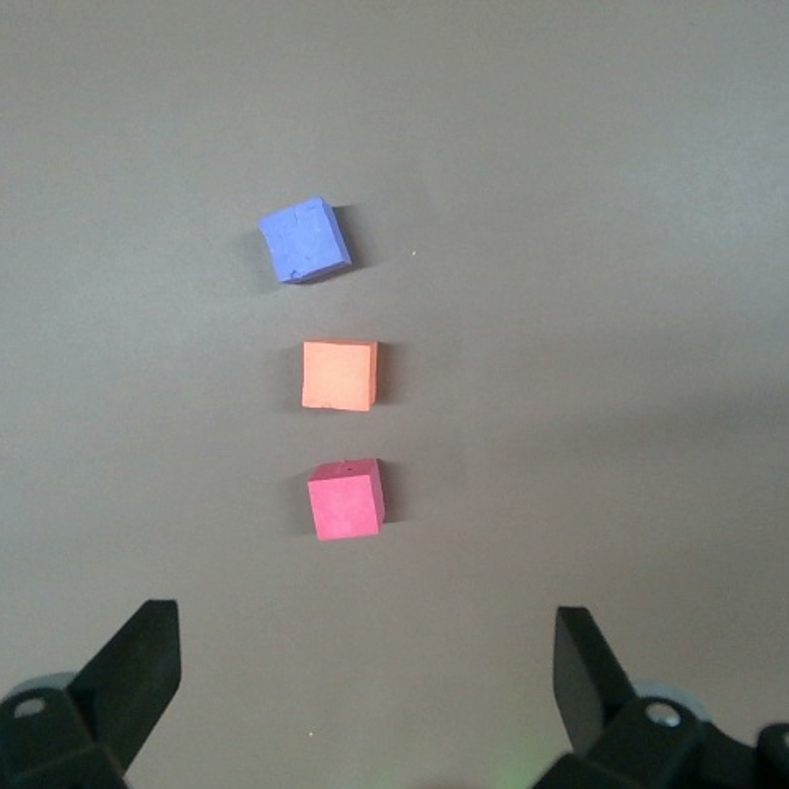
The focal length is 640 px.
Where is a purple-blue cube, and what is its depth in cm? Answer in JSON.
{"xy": [306, 242], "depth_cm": 56.1}
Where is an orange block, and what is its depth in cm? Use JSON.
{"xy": [339, 365], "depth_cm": 57.9}
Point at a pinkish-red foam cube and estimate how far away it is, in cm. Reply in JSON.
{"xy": [346, 493], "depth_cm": 59.7}
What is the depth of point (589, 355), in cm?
62.1
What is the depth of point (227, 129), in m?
0.605
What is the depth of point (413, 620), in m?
0.676
